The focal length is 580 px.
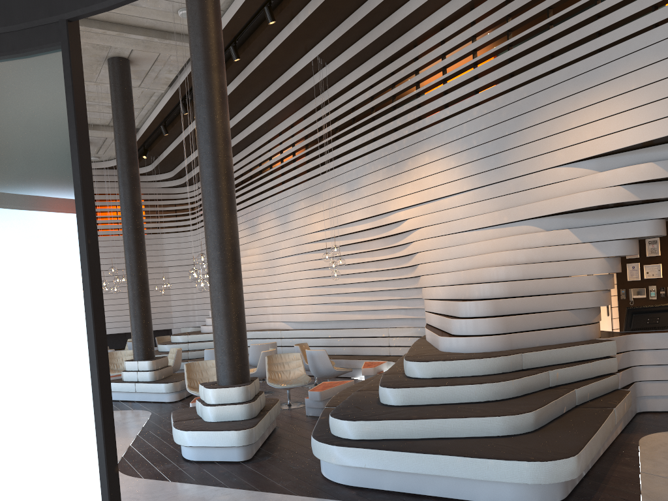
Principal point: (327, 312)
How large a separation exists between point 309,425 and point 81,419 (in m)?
5.71

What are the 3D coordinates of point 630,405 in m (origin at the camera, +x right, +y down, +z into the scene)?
(3.18, 0.97, 6.02)

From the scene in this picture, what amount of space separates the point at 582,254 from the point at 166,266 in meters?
14.3

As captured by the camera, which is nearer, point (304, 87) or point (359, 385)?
point (359, 385)

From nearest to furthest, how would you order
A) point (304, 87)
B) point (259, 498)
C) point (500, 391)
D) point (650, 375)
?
point (259, 498) < point (500, 391) < point (650, 375) < point (304, 87)

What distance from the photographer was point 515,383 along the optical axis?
523 centimetres

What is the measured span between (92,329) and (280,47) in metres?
9.08

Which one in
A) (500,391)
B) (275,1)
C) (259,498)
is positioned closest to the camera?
(259,498)

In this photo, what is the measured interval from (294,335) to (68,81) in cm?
1084

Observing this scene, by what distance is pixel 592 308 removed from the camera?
6.40 meters

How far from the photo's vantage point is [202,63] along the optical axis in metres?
6.21

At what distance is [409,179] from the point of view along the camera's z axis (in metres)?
8.80

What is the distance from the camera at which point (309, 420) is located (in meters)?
7.54

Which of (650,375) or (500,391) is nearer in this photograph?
(500,391)

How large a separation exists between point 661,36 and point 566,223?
2.00 metres

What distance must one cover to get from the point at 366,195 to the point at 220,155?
4006 millimetres

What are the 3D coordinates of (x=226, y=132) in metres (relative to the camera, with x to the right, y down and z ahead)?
(-1.11, -1.99, 6.32)

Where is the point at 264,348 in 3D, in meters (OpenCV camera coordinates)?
(-1.23, 0.70, 11.26)

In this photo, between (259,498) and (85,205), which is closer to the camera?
(85,205)

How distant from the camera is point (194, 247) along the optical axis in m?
18.0

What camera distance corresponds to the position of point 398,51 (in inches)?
345

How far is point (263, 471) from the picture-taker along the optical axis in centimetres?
545

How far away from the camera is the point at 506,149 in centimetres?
714
